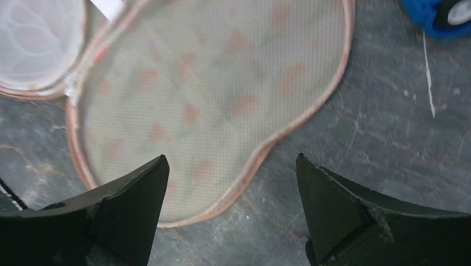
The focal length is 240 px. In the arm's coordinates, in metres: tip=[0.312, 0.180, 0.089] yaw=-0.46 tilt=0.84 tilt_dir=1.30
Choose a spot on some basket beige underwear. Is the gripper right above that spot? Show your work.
Basket beige underwear: pixel (191, 77)
Spot straight below the gripper: (249, 146)
Error right in the picture ≈ -0.056 m
Error up in the picture ≈ 0.065 m
Picture right, in the arm's axes = (cos(yaw), sin(yaw)) = (cos(-0.46), sin(-0.46)) = (0.896, -0.444)
Picture up, in the arm's axes = (-sin(yaw), cos(yaw)) = (0.444, 0.896)
Move = error right × picture right + error up × picture up = -0.056 × (0.896, -0.444) + 0.065 × (0.444, 0.896) = (-0.021, 0.083) m
Target = tip + move = (0.312, 0.180) + (-0.021, 0.083) = (0.291, 0.263) m
Length of the move = √((-0.021)² + 0.083²) = 0.086 m
Lined up (within 0.02 m)? 0.086 ≥ 0.02, so no
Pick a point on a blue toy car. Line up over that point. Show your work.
Blue toy car: pixel (442, 16)
Spot straight below the gripper: (249, 146)
Error right in the picture ≈ 0.126 m
Error up in the picture ≈ 0.089 m
Picture right, in the arm's axes = (cos(yaw), sin(yaw)) = (cos(-0.46), sin(-0.46)) = (0.896, -0.444)
Picture up, in the arm's axes = (-sin(yaw), cos(yaw)) = (0.444, 0.896)
Move = error right × picture right + error up × picture up = 0.126 × (0.896, -0.444) + 0.089 × (0.444, 0.896) = (0.152, 0.024) m
Target = tip + move = (0.312, 0.180) + (0.152, 0.024) = (0.464, 0.204) m
Length of the move = √(0.152² + 0.024²) = 0.154 m
Lined up already (within 0.02 m)? 0.154 ≥ 0.02, so no
